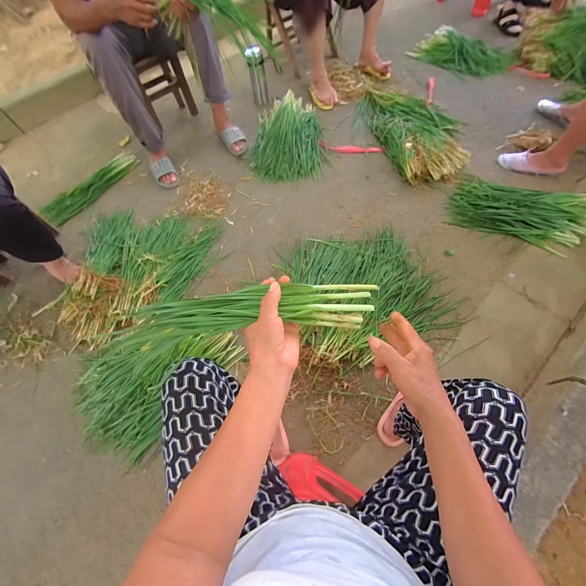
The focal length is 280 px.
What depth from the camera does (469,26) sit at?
72.46 inches

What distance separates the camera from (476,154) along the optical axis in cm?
128.2

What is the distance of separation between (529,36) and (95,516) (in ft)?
9.519

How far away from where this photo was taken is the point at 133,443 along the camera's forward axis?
0.795 meters

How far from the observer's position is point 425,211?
3.623 ft

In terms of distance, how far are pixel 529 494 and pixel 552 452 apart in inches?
4.31

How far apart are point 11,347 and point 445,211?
1.647 m

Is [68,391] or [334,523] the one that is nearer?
[334,523]

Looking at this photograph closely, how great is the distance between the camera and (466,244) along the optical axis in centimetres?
103.8

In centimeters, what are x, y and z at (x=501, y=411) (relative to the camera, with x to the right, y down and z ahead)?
(29.8, 17.0, 39.9)

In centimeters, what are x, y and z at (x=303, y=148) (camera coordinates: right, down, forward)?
(4.9, -65.8, 126.8)

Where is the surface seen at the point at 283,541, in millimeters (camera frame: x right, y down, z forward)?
(-11, 290, 325)

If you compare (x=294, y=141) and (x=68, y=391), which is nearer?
(x=68, y=391)

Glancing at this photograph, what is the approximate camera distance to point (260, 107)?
1532 millimetres

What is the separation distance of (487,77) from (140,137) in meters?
1.780

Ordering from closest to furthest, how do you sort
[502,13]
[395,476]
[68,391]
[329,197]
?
[395,476] < [68,391] < [329,197] < [502,13]

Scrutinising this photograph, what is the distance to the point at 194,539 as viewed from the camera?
260mm

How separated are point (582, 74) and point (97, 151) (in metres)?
2.517

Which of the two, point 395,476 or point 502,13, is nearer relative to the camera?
point 395,476

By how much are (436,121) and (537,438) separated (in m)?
1.360

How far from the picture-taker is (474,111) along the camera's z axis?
1.382 meters

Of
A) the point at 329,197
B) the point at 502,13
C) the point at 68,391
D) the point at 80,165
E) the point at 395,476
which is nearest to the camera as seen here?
the point at 395,476

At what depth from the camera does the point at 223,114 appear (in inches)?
51.30
